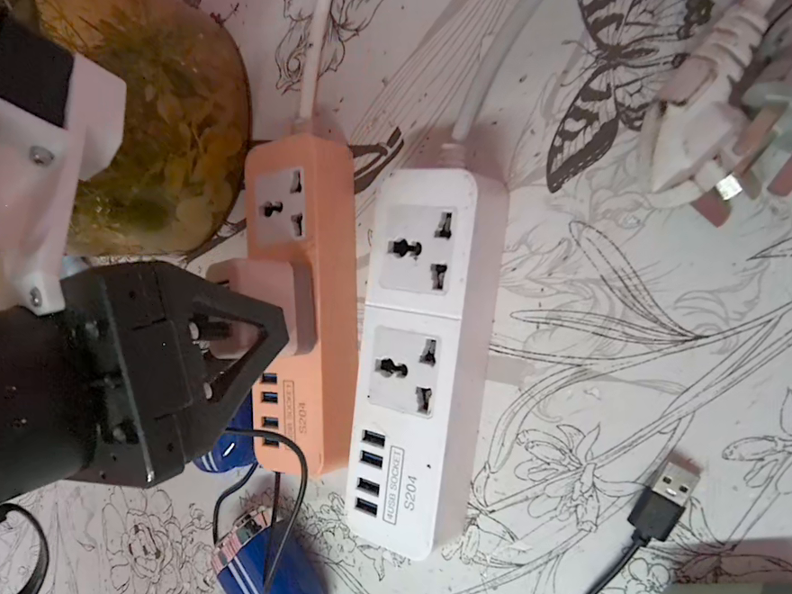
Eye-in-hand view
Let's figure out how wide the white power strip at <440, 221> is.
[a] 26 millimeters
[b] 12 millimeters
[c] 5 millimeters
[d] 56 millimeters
d
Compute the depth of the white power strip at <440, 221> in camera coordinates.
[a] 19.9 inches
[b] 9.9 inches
b
